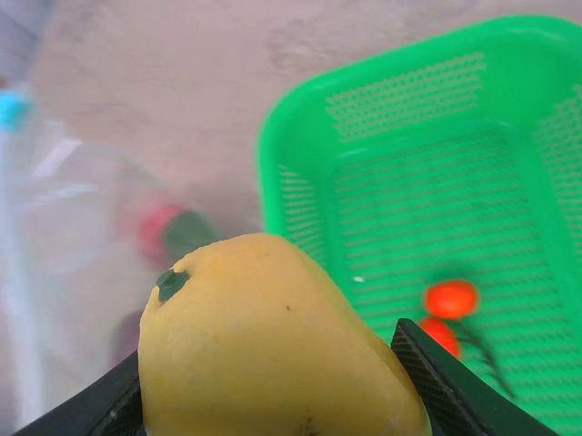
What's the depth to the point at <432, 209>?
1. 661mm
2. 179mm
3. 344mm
3. 344mm
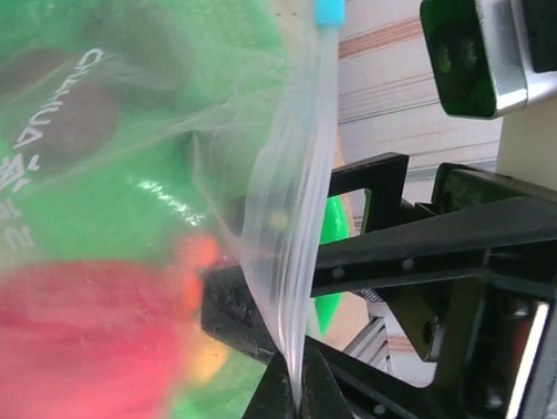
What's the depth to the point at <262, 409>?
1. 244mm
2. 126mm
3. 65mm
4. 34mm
3. 65mm
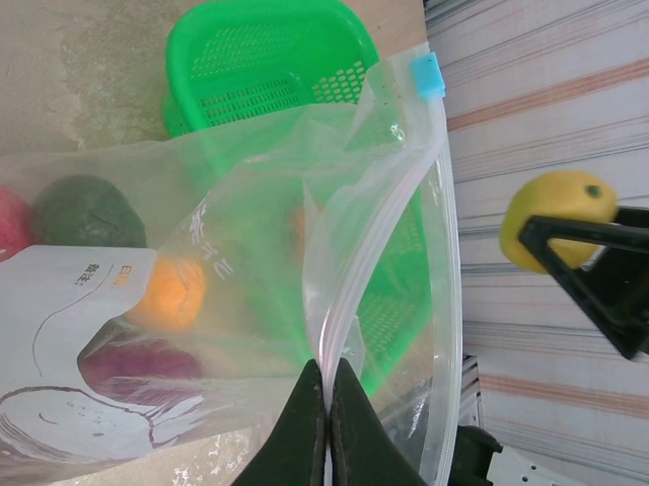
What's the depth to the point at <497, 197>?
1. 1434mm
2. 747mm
2. 747mm
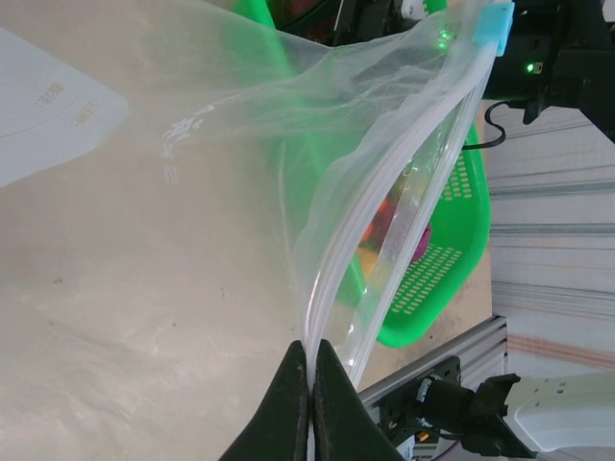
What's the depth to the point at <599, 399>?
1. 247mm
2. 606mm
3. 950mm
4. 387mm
4. 387mm
